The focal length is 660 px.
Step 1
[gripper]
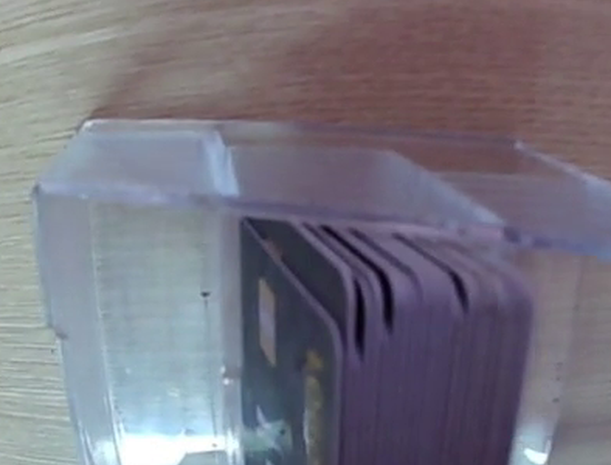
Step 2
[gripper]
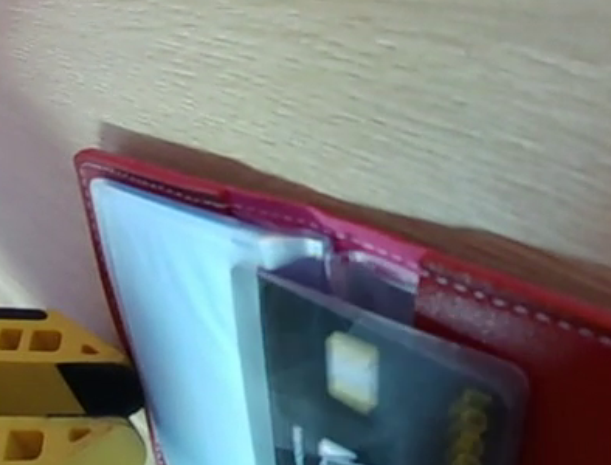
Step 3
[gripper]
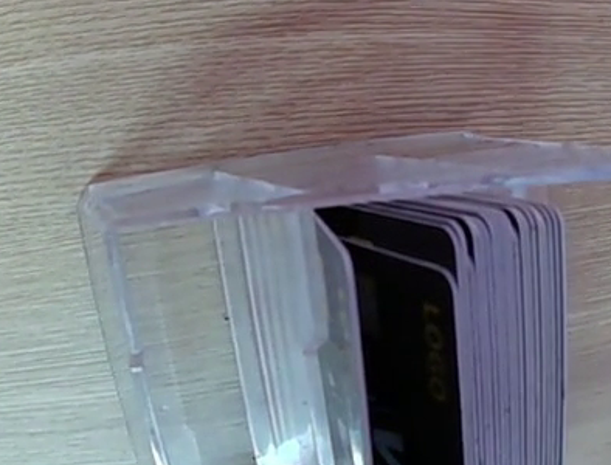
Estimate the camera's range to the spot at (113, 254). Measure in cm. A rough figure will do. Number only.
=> 15
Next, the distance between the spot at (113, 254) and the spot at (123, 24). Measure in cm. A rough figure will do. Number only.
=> 5
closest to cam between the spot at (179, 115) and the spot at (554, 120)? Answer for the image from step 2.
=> spot at (554, 120)
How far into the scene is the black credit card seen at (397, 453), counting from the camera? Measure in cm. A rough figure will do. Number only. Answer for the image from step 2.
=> 10
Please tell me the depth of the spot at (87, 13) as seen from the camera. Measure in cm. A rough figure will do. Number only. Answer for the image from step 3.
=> 14
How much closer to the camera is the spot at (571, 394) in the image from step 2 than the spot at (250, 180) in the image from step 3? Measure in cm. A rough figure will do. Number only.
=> 7
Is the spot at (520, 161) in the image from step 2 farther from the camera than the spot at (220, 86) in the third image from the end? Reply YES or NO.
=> NO
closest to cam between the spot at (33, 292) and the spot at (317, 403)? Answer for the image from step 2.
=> spot at (317, 403)
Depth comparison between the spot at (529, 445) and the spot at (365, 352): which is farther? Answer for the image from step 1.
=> spot at (529, 445)
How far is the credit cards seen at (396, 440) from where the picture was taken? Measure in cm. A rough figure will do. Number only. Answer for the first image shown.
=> 7
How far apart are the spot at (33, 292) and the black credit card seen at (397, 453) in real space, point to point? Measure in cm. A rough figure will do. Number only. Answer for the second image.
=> 20
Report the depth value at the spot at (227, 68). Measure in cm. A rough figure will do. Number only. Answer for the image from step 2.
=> 11
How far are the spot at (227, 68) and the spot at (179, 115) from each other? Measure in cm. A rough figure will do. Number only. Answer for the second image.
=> 2
